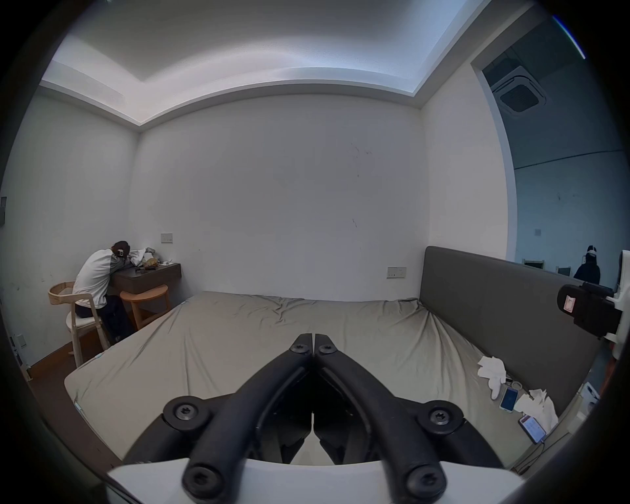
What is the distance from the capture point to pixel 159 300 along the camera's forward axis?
117.3 cm

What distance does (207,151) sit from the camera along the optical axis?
4.608 ft

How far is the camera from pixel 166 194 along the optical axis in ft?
4.778

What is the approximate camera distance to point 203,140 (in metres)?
1.391

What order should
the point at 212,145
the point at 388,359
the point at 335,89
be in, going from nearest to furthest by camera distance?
the point at 388,359
the point at 335,89
the point at 212,145

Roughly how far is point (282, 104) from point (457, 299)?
2.084 m

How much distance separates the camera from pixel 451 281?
1.029 metres

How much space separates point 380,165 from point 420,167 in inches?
15.08

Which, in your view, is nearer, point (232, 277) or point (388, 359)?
point (388, 359)

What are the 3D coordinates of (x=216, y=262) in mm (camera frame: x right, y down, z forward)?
(-882, 84, 1525)

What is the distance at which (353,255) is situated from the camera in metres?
1.487

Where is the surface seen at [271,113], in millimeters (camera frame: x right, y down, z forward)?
(-400, -1264, 1357)

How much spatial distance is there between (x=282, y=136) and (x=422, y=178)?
126.0 centimetres

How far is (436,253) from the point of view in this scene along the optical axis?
4.095 ft

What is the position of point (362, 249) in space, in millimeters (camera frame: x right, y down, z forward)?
(382, -28, 1479)

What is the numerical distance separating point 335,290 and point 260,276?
0.647 m

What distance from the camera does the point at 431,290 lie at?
1.281 meters

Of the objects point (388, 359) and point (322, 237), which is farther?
point (322, 237)

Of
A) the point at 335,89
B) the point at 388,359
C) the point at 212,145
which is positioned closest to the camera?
the point at 388,359

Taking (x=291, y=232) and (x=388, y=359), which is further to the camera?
(x=291, y=232)

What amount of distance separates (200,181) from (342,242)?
4.609 ft

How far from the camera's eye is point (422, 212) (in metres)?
1.422

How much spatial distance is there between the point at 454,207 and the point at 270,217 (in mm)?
1422
